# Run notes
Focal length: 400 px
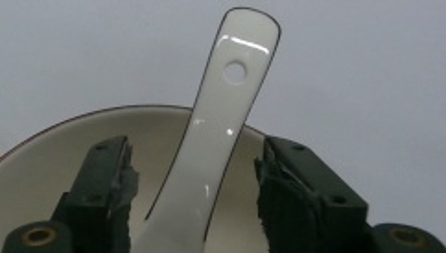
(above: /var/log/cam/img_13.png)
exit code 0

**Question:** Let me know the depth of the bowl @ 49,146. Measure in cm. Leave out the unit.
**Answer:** 10.8

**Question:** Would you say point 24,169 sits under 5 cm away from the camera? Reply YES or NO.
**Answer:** NO

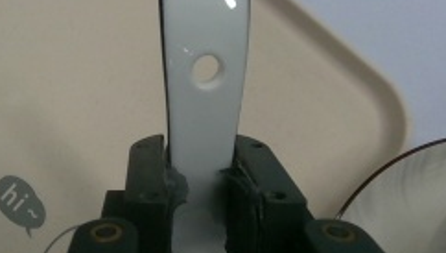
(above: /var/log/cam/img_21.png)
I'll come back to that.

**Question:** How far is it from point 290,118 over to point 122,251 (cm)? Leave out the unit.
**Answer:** 16.7

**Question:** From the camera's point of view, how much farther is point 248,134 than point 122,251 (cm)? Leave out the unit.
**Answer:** 15.1

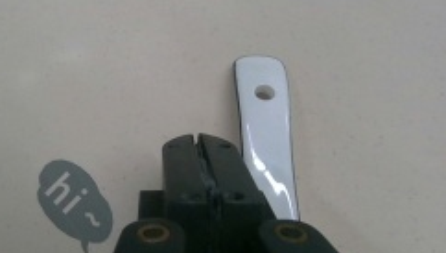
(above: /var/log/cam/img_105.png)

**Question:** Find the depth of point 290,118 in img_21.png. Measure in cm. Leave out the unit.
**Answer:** 22.1

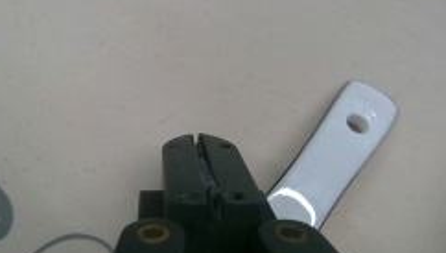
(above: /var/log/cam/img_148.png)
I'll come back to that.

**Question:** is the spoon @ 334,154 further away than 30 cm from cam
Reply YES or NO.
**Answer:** NO

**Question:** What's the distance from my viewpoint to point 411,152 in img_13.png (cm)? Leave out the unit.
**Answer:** 23.0

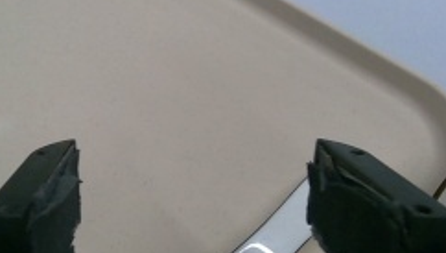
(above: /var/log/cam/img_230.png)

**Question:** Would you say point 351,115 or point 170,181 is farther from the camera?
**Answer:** point 351,115

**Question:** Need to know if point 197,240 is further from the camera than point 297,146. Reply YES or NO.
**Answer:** NO

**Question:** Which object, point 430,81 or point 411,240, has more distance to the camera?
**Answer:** point 430,81

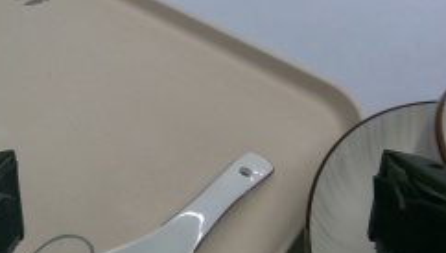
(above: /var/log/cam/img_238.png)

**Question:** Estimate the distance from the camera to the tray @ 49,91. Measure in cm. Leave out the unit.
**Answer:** 23.6

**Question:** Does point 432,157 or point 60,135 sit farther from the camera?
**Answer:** point 60,135

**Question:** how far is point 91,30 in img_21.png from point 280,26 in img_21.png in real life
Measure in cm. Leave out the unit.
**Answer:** 10.8

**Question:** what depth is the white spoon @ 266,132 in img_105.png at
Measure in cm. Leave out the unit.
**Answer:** 13.7

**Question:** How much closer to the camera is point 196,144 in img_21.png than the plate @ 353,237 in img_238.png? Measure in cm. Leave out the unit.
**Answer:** 9.3

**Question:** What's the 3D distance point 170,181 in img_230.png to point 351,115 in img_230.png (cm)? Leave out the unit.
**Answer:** 9.1

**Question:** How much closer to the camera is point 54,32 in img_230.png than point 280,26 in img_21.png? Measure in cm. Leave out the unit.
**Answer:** 3.2

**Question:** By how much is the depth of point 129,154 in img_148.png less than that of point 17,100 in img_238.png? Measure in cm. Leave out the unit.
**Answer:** 10.7

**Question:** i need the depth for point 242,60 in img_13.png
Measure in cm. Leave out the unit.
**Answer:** 11.8

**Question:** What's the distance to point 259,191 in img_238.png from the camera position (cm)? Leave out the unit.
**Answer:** 20.7

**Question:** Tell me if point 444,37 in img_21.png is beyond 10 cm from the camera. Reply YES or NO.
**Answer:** YES

